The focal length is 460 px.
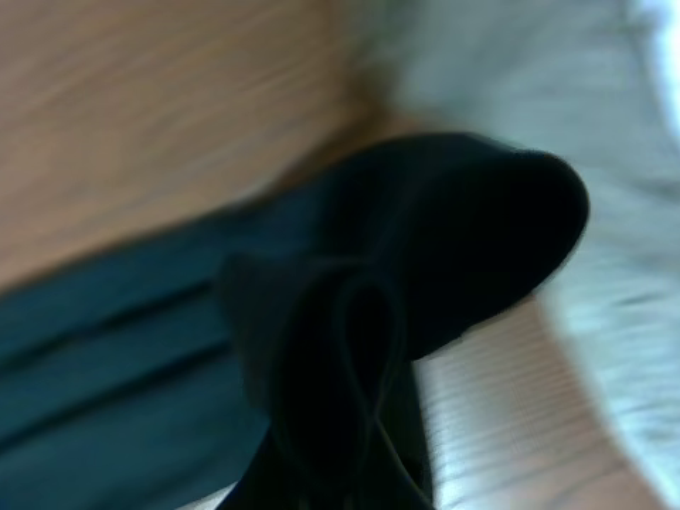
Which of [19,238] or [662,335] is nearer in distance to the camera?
[662,335]

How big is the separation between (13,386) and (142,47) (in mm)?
202

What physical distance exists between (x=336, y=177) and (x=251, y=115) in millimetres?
50

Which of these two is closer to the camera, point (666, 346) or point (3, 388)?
point (666, 346)

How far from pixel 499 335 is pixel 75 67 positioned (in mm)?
248

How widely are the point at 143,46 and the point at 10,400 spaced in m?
0.213

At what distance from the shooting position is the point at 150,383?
0.826ft

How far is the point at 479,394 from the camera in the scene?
24.7 centimetres

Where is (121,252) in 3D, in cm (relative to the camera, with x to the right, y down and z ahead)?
(-11.5, -0.1, 23.6)

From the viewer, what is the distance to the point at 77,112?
0.220m

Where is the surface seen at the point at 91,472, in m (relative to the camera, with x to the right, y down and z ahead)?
(-0.147, 0.129, 0.266)

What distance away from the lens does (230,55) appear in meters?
0.211

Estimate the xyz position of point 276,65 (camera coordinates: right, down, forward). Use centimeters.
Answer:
(-2.9, -8.8, 21.2)

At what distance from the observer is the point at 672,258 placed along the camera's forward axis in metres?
0.211

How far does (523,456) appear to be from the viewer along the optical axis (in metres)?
0.255

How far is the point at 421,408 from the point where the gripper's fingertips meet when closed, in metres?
0.170

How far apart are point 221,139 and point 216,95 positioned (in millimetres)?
20

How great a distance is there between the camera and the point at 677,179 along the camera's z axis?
0.661 ft

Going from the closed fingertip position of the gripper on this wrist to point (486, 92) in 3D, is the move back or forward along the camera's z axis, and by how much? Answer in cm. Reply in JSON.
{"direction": "forward", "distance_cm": 10.1}

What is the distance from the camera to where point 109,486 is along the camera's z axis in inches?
10.50

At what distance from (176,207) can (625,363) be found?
0.233 m

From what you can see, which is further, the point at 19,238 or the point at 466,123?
the point at 19,238

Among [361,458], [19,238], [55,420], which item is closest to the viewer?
[361,458]

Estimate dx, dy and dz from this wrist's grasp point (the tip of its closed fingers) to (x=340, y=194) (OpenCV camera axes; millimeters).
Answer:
(4, -63, 125)

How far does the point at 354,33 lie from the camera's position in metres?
0.207

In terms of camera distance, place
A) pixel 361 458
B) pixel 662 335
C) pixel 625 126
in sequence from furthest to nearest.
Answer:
1. pixel 662 335
2. pixel 625 126
3. pixel 361 458

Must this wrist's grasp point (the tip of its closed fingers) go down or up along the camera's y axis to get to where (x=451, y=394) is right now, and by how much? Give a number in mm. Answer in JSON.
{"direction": "down", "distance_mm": 40}
